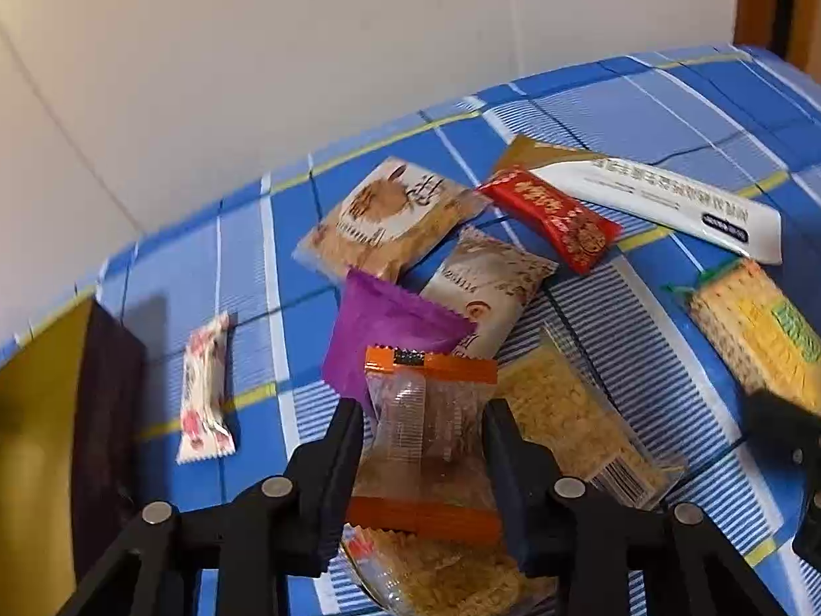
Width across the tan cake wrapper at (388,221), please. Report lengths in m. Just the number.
0.08
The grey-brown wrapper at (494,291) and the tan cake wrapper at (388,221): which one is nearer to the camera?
grey-brown wrapper
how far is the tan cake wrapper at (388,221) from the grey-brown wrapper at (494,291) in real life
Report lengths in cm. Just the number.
7
